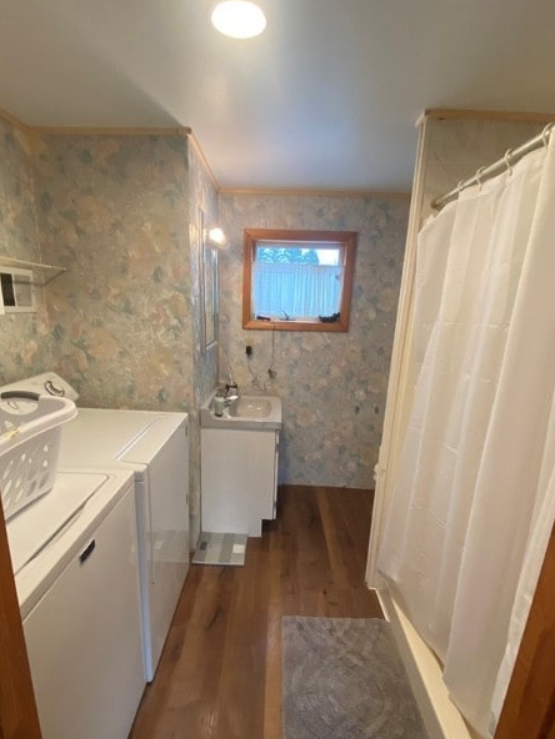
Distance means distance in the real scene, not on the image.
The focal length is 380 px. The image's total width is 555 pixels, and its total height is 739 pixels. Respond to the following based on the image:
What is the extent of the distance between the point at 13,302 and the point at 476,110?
2.16 m

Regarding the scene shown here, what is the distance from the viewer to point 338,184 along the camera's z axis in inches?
110

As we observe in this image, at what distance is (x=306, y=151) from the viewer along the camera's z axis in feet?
7.23

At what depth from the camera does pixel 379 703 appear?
55.0 inches

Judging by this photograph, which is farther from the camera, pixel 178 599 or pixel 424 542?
pixel 178 599

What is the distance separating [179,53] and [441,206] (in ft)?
3.82

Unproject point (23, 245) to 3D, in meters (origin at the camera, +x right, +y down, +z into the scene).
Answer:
(-1.23, -0.58, 1.85)

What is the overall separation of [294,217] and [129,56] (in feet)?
5.73

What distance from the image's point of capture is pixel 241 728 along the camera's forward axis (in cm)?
127

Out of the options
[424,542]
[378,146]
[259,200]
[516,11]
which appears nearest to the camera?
[516,11]

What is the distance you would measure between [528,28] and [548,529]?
140cm

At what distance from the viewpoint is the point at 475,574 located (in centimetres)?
112

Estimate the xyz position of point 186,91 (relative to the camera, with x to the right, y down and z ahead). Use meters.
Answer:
(-0.36, -1.06, 1.59)

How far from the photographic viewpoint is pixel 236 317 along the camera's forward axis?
3.09 m

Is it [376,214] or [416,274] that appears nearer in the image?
[416,274]

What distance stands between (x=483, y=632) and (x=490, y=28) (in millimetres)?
1802

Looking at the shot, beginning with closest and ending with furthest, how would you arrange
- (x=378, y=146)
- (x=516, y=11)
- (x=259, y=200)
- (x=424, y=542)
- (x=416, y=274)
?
(x=516, y=11), (x=424, y=542), (x=416, y=274), (x=378, y=146), (x=259, y=200)

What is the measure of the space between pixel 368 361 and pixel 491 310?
192cm

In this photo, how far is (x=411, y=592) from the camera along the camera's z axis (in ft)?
5.10

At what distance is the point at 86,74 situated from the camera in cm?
148

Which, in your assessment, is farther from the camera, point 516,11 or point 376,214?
point 376,214

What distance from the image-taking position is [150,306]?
2.02 metres

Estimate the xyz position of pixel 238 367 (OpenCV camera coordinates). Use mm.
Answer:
(-333, 13, 3129)
